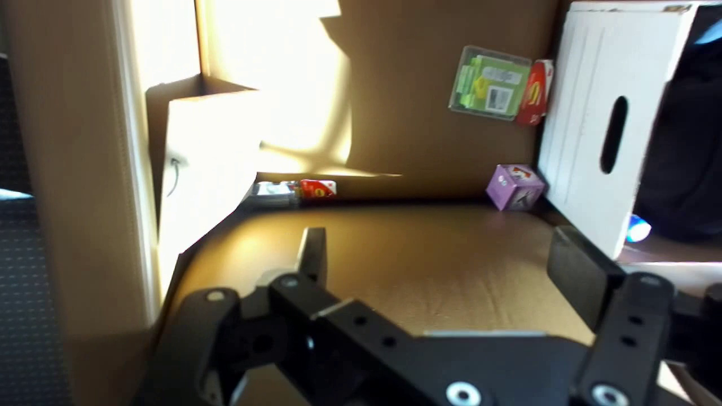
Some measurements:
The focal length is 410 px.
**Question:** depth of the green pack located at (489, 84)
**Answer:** Approximately 0.661 meters

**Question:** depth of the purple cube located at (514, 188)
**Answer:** Approximately 0.703 meters

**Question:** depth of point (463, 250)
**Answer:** Approximately 0.596 meters

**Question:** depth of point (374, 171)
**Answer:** Approximately 0.693 meters

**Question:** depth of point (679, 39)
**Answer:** Approximately 0.437 meters

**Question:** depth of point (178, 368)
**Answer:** Approximately 0.083 meters

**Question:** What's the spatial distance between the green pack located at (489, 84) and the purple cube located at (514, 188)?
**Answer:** Approximately 0.179 meters

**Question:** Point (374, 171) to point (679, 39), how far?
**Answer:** Approximately 0.422 meters

